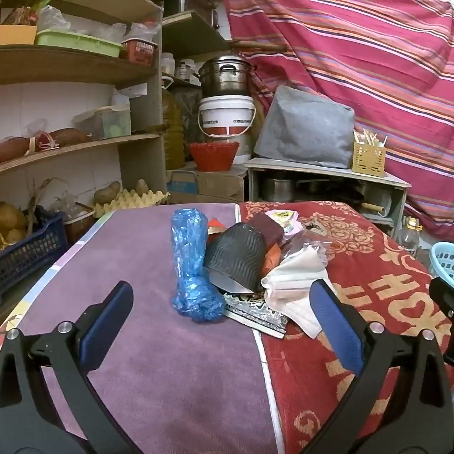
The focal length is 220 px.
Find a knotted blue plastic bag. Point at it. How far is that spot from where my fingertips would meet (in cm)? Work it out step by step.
Where the fingertips would meet: at (219, 278), depth ≈ 13.1 cm
Knotted blue plastic bag: at (190, 269), depth ≈ 23.1 cm
Forward = object depth − fingertip depth = 23.1 − 13.1 = 10.0 cm
Right of the fingertips ≈ -3.2 cm
Down from the fingertips ≈ 1.7 cm
Total distance = √(forward² + right² + down²) = √(10.0² + (-3.2)² + 1.7²) = 10.6 cm
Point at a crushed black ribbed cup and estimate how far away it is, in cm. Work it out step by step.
Location: (238, 255)
Edge pixels: (212, 239), (263, 264)
Span in pixels = √((263 − 212)² + (264 − 239)²) = 57 px
Actual span ≈ 7.0 cm
Depth = focal length × actual span ÷ span in pixels = 220 × 7.0 ÷ 57 = 27.0 cm
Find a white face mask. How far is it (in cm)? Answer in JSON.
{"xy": [293, 283], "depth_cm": 21.3}
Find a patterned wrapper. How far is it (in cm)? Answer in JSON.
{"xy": [255, 313], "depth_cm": 22.7}
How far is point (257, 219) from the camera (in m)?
0.336
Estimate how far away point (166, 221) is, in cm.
49.8
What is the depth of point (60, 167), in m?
0.648
